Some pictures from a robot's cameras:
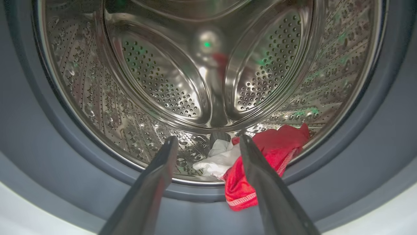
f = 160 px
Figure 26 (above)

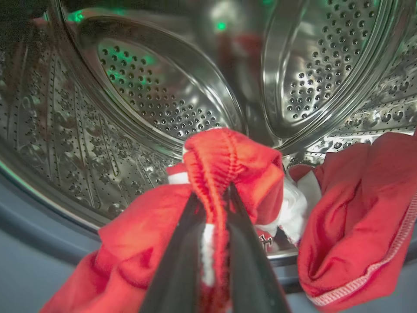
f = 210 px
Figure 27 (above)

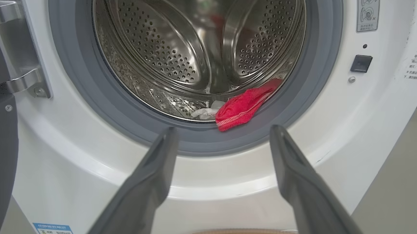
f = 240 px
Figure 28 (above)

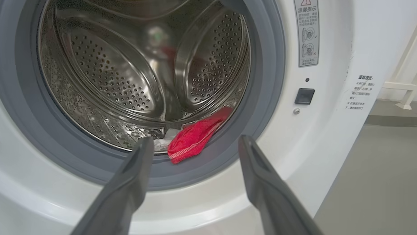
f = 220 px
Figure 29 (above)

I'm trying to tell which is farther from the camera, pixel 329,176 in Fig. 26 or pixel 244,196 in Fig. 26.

Pixel 244,196 in Fig. 26 sits farther back.

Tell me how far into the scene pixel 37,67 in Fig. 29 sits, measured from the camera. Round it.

Estimated at 28 cm.

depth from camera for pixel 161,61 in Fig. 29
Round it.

61 cm.

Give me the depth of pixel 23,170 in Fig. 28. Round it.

Pixel 23,170 in Fig. 28 sits about 37 cm away.

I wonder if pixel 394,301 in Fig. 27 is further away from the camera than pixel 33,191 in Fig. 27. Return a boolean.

false

